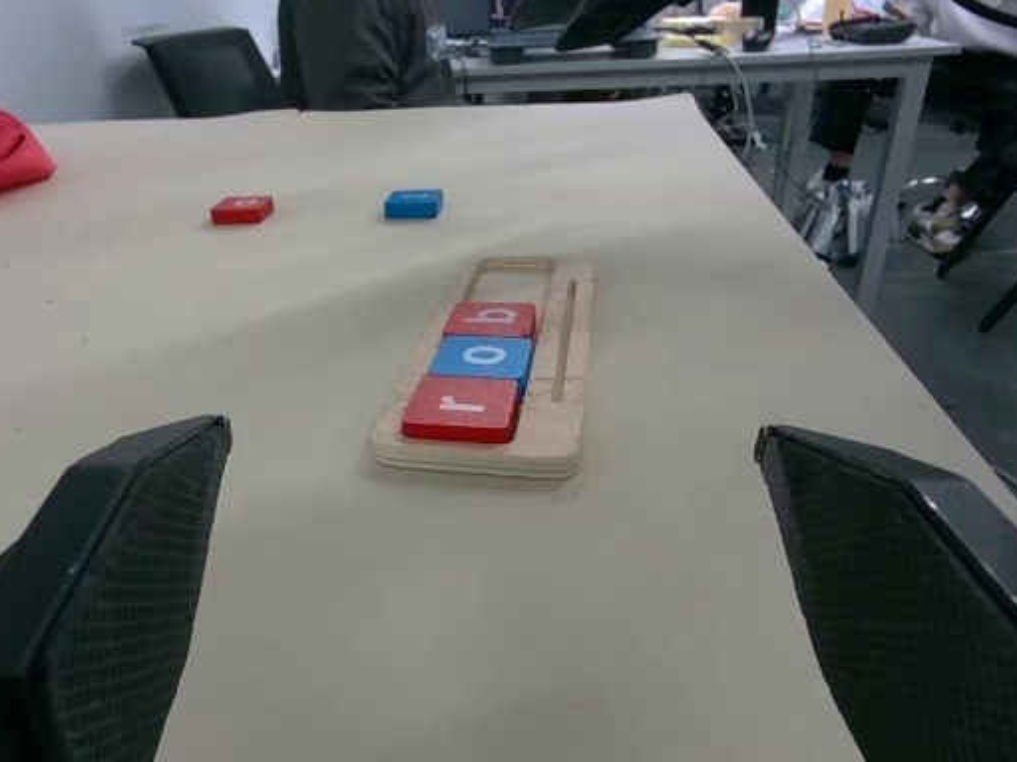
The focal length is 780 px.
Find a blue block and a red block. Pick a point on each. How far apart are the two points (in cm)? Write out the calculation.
Blue block: pixel (406, 205), depth ≈ 41.5 cm
Red block: pixel (450, 410), depth ≈ 21.1 cm
Difference in the image plane ≈ 10.8 cm
Depth difference = 41.5 - 21.1 = 20.4 cm
Distance = √(difference in the image plane² + depth difference²) = √(10.8² + 20.4²) = 23.1 cm
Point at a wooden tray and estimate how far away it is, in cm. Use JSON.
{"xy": [544, 450], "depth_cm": 20.1}
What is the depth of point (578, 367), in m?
0.240
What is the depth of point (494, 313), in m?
0.270
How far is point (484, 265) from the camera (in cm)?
33.6
